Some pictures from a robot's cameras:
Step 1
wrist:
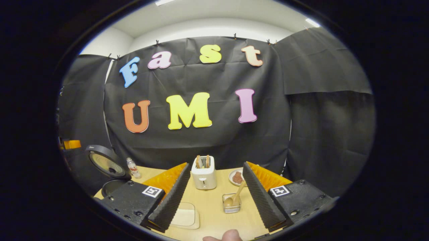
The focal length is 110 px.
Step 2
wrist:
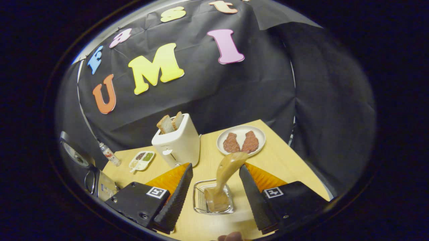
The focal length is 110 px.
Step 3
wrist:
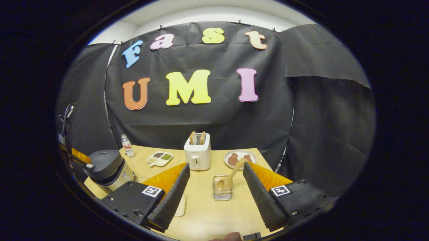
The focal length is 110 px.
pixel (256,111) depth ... 83.1 centimeters
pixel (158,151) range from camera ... 68.5 centimeters
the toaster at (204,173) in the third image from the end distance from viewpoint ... 49.3 centimeters
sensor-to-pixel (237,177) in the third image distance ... 46.4 centimeters
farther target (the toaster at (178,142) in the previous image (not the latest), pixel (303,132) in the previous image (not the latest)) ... pixel (303,132) in the previous image (not the latest)
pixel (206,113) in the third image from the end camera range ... 84.8 centimeters
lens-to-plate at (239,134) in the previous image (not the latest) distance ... 47.6 centimeters
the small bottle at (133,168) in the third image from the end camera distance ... 50.1 centimeters
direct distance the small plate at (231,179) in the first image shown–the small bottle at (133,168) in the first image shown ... 65.4 centimeters
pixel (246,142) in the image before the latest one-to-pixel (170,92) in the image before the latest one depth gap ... 17.4 centimeters
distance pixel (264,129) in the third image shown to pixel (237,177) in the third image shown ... 56.6 centimeters
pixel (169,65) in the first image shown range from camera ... 75.4 centimeters
